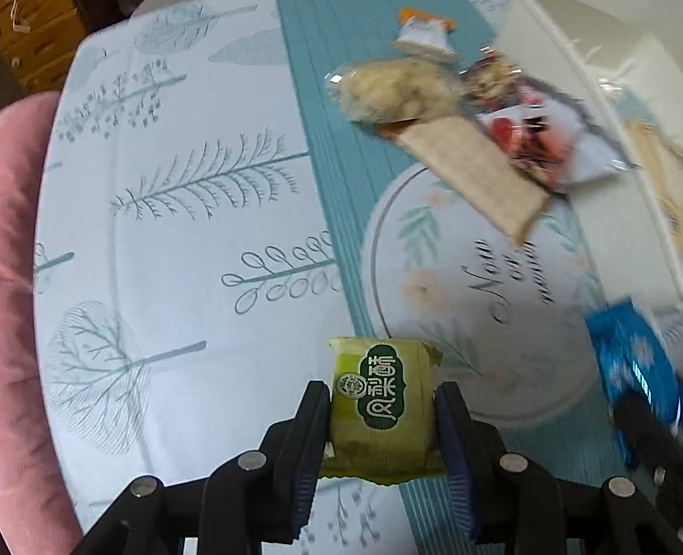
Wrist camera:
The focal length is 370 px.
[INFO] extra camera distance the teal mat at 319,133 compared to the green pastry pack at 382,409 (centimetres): 15.3
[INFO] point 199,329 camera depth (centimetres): 20.8
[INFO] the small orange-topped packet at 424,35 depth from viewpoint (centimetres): 23.6
